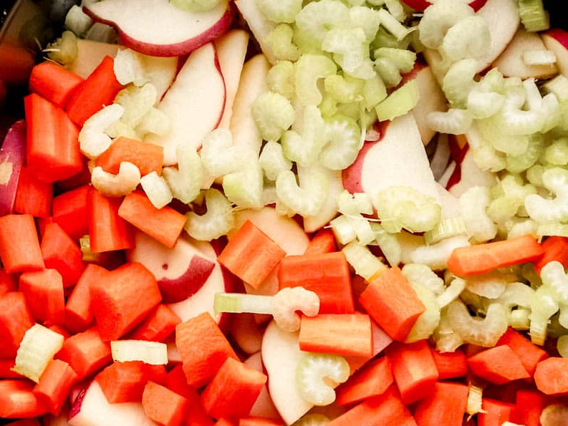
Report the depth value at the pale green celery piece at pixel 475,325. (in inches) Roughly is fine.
15 inches
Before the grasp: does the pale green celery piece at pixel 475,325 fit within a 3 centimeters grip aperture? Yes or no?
yes
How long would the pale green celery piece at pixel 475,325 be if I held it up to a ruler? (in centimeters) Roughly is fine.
2 centimeters
